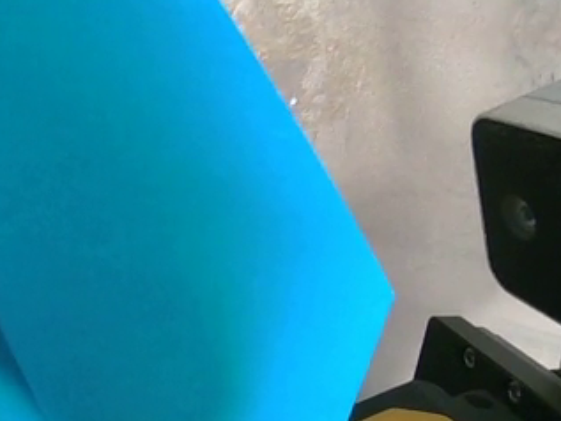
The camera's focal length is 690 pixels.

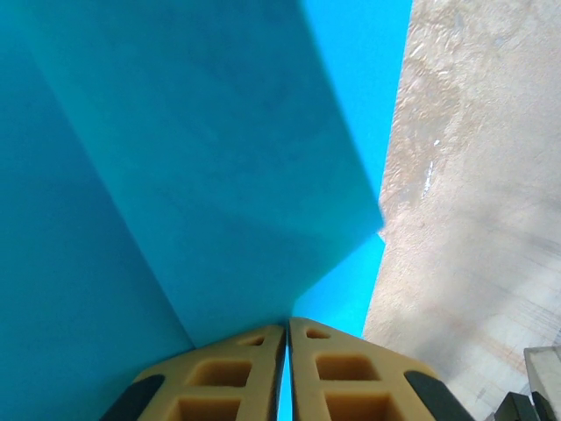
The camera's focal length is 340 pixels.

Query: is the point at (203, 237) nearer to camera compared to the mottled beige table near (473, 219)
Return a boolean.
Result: true
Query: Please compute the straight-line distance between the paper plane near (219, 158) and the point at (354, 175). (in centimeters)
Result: 3.8 cm
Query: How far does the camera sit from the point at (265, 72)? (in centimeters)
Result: 6.0 cm
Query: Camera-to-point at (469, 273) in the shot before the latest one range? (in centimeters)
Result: 25.0 cm
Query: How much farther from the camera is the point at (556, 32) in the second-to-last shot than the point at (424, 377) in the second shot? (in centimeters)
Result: 22.3 cm
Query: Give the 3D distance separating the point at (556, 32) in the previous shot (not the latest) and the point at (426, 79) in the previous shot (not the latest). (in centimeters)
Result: 11.7 cm
